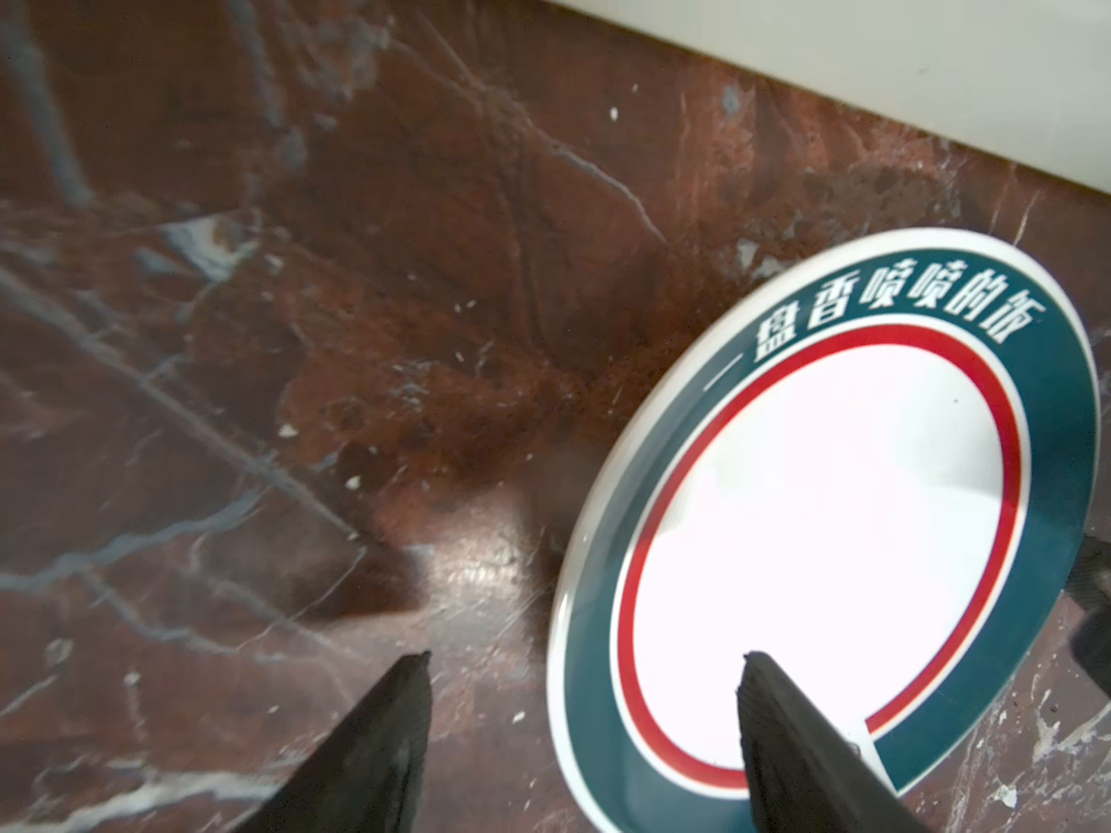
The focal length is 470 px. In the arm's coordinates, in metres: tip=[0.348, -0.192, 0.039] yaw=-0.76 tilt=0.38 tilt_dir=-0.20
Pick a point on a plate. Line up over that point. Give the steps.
Plate: pixel (837, 505)
Spot straight below the gripper: (571, 648)
Error right in the picture ≈ 0.085 m
Error up in the picture ≈ 0.013 m
Picture right, in the arm's axes = (cos(yaw), sin(yaw)) = (cos(-0.76), sin(-0.76)) = (0.725, -0.689)
Picture up, in the arm's axes = (-sin(yaw), cos(yaw)) = (0.689, 0.725)
Move = error right × picture right + error up × picture up = 0.085 × (0.725, -0.689) + 0.013 × (0.689, 0.725) = (0.071, -0.049) m
Target = tip + move = (0.348, -0.192) + (0.071, -0.049) = (0.419, -0.241) m
Distance to move = √(0.071² + (-0.049)²) = 0.086 m
Lined up to begin with (within 0.02 m)? 0.086 ≥ 0.02, so no
